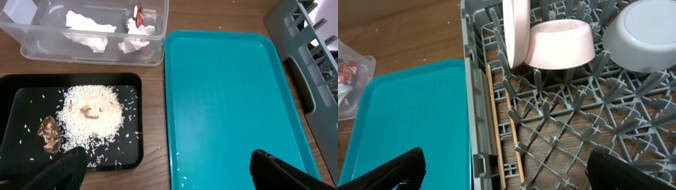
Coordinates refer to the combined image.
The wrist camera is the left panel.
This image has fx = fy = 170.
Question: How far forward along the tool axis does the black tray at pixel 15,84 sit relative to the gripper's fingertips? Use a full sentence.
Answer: The approach depth from the fingertips to the black tray at pixel 15,84 is about 24.3 centimeters.

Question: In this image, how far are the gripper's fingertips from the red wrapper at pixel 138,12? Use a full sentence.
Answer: The red wrapper at pixel 138,12 lies roughly 39.4 centimeters from the fingertips.

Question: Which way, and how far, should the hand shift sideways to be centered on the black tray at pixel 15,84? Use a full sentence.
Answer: Lining my fingers up with the black tray at pixel 15,84 takes a sideways move of 30.8 centimeters left.

